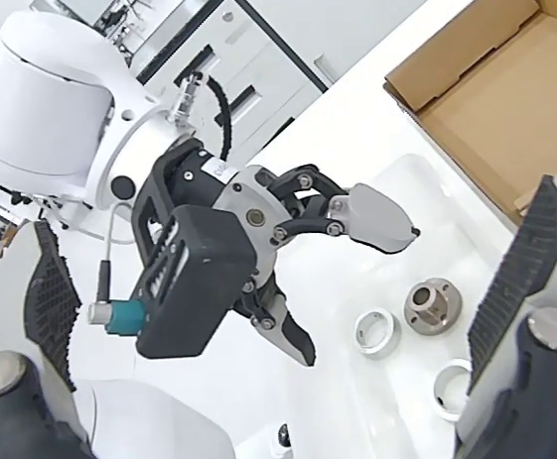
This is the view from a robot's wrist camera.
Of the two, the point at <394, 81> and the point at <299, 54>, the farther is the point at <299, 54>.
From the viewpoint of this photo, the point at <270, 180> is 29 centimetres away.
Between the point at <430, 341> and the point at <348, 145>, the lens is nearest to the point at <430, 341>.
